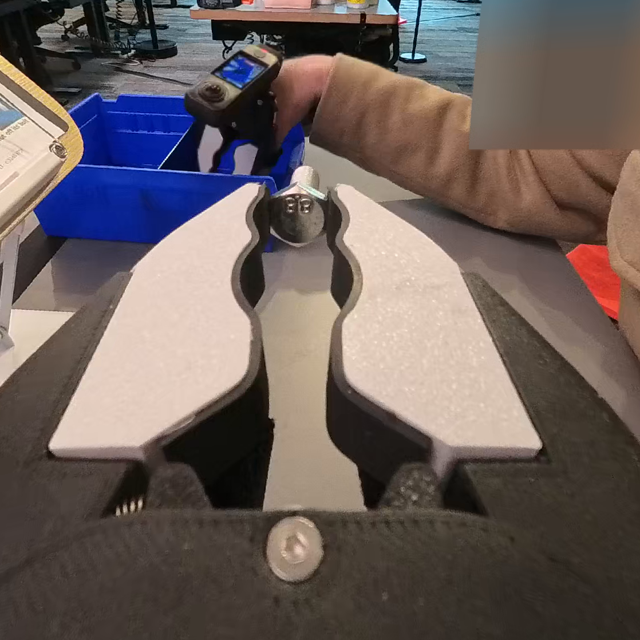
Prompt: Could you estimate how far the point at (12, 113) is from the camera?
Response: 29.2 cm

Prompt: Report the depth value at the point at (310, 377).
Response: 39.6 cm

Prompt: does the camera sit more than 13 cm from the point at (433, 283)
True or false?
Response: false

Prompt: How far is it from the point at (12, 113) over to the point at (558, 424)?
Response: 37.0 cm

